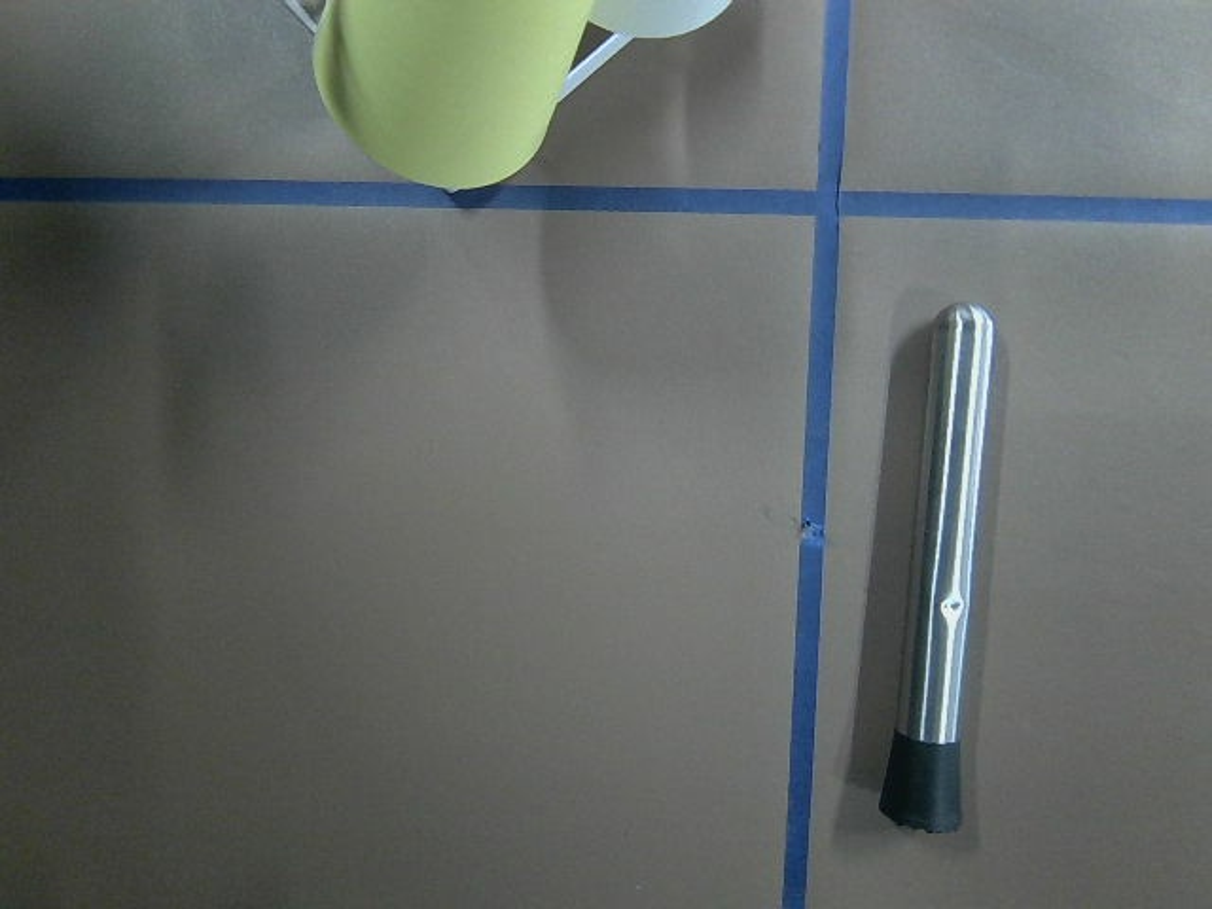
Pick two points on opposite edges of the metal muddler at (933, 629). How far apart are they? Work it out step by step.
Actual size: about 20.6 cm
Edges: (919, 829), (956, 306)
Apparent size = sqrt((956 - 919)^2 + (829 - 306)^2) = 524 px
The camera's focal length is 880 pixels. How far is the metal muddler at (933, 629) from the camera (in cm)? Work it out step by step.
Depth = focal length * actual size / apparent size = 880 * 20.6 / 524 = 34.6 cm
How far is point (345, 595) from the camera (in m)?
0.376
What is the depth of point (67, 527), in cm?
37.9
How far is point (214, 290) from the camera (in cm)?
36.9
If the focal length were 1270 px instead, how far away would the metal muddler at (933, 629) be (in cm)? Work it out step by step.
Depth = focal length * actual size / apparent size = 1270 * 20.6 / 524 = 49.9 cm
